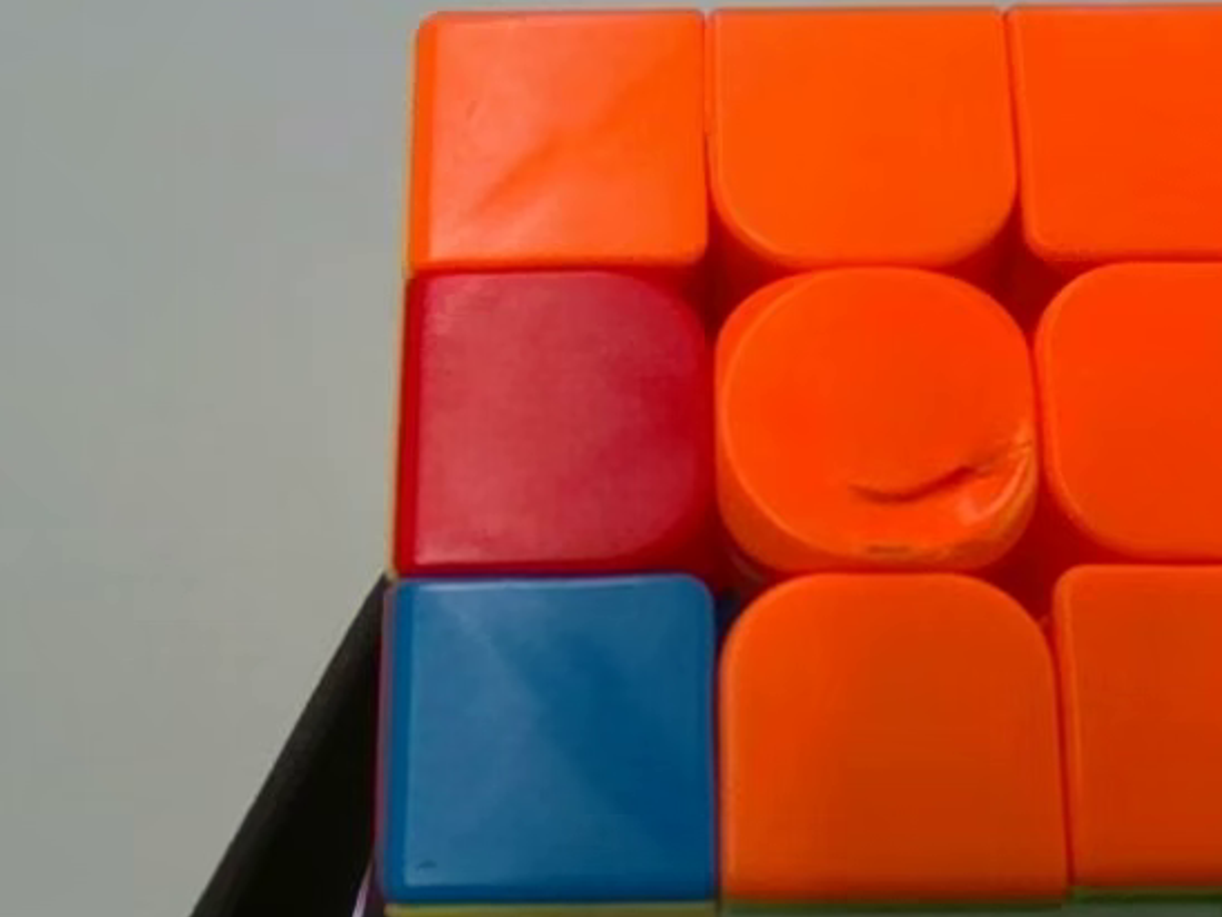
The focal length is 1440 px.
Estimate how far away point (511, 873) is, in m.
0.083
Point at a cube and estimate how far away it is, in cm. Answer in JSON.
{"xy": [551, 670], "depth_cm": 8.7}
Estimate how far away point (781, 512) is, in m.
0.088
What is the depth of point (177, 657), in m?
0.168
